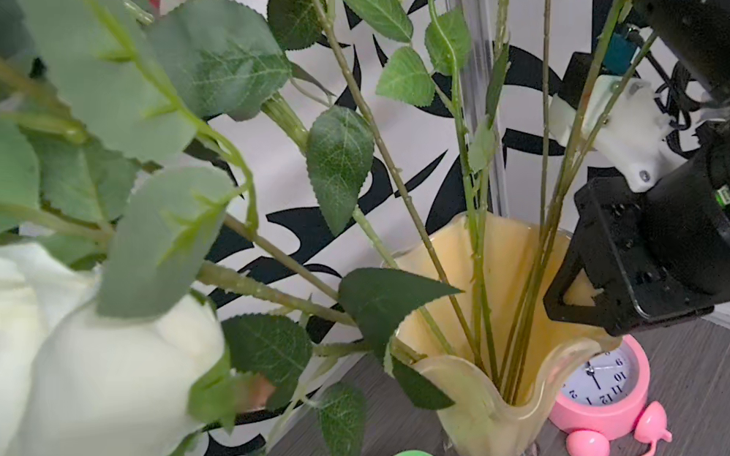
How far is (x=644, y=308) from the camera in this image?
19.8 centimetres

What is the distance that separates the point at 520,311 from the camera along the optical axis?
317mm

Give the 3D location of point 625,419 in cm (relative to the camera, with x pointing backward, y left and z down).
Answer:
(-41.3, -23.6, 16.2)

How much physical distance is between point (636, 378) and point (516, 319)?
199 mm

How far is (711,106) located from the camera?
17.8 cm

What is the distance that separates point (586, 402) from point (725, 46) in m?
0.36

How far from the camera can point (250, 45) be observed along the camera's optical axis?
202 millimetres

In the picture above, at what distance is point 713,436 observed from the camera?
406mm

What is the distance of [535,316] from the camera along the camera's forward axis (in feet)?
1.04

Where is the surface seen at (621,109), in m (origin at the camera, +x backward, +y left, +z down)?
(-0.245, -0.136, -0.058)

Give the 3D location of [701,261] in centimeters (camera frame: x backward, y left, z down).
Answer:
(-19.3, -14.4, 1.3)

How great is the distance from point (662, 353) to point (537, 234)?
0.28m

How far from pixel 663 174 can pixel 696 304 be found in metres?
0.06

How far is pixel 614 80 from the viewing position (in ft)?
0.83

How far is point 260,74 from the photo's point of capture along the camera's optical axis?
20.7 cm

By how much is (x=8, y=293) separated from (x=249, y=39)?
4.71 inches

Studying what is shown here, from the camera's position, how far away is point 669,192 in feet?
0.67

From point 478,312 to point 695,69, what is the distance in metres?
0.20
